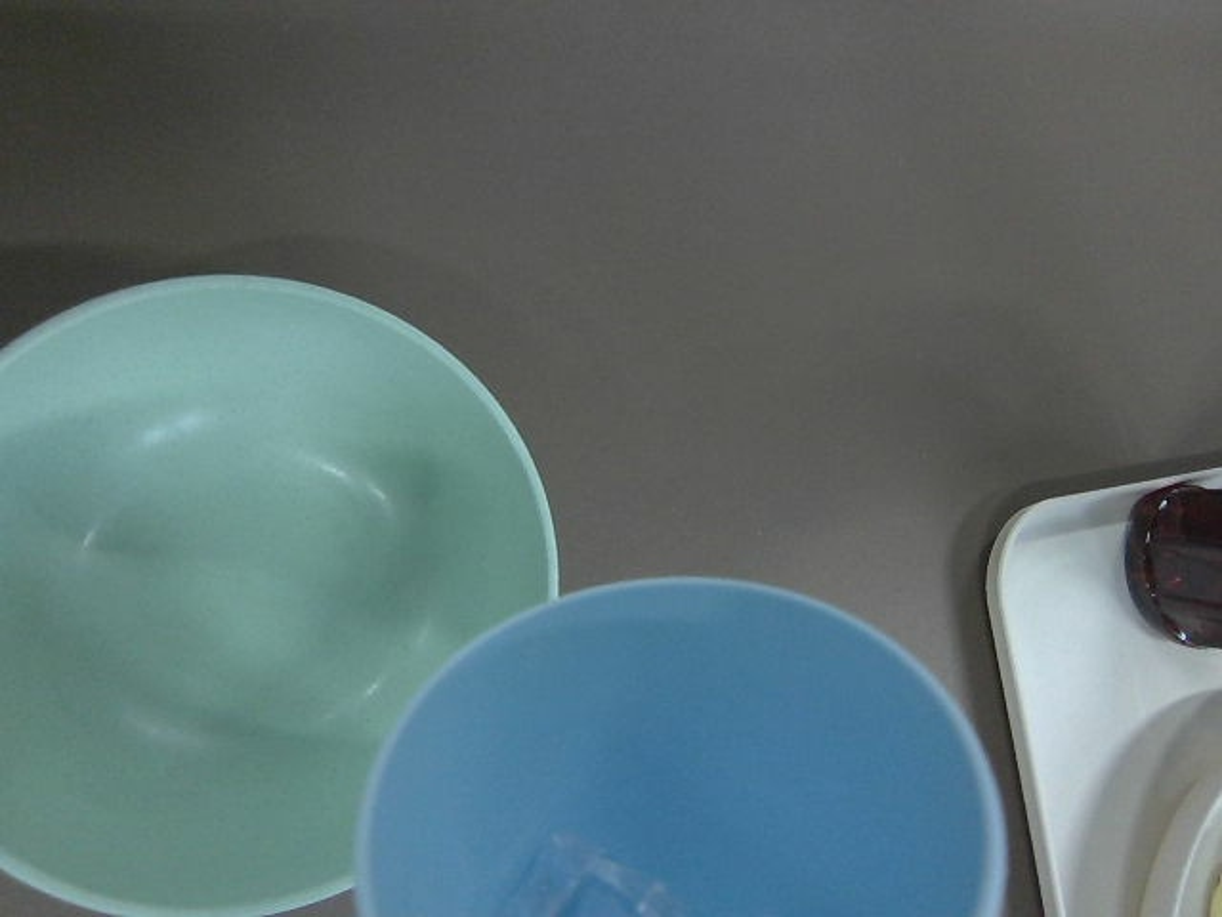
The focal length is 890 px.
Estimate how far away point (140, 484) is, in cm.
22.6
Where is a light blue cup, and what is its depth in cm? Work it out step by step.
Position in the image: (652, 746)
Edges: (384, 747), (980, 747)
Size in the image = 980 - 384 = 596 px
True size ≈ 9.4 cm
Distance = focal length · true size / size in the image = 890 · 9.4 / 596 = 14.0 cm
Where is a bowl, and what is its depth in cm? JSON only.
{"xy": [270, 501], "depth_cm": 23.8}
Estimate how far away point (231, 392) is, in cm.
22.6
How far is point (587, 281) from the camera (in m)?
0.286
